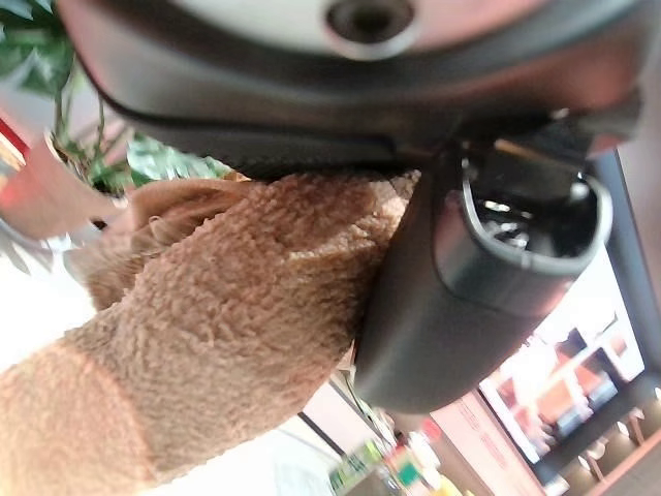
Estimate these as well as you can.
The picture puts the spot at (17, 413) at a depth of 0.080m.
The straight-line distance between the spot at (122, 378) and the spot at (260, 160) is 0.067m.
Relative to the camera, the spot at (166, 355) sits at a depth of 0.080m.
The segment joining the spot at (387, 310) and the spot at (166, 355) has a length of 0.057m.
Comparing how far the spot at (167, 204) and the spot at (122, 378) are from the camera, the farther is the spot at (167, 204).
